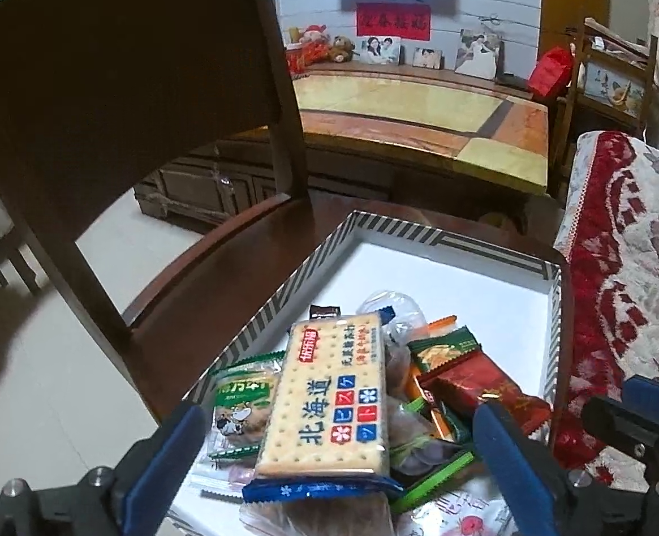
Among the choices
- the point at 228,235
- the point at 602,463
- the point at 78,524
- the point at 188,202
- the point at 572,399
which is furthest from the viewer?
the point at 188,202

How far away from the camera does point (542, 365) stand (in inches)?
9.17

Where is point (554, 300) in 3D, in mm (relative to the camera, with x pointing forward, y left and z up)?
(262, -200, -24)

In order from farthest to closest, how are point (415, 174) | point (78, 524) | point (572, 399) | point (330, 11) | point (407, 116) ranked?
1. point (330, 11)
2. point (407, 116)
3. point (415, 174)
4. point (572, 399)
5. point (78, 524)

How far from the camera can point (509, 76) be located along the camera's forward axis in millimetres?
1482

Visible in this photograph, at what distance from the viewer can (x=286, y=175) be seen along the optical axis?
471mm

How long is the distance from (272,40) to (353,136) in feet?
0.971

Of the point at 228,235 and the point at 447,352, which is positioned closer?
the point at 447,352

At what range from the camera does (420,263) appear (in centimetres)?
34.6

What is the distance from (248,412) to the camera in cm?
18.1

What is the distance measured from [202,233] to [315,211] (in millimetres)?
881

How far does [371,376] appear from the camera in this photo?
161 mm

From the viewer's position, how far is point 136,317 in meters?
0.318

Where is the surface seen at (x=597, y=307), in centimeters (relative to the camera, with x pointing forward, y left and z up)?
(29.7, -29.5, -3.5)

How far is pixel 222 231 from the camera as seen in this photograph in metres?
0.431

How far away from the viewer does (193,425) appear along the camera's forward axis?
94 mm

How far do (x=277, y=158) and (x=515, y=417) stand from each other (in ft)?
1.391

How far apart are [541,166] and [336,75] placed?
104.7 cm

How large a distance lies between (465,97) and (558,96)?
635 mm

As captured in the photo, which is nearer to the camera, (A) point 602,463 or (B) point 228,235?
(A) point 602,463

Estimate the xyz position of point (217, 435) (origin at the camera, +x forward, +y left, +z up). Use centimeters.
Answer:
(19.6, 7.3, -10.6)

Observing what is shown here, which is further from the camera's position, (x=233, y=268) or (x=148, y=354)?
(x=233, y=268)

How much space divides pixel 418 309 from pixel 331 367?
0.094 meters
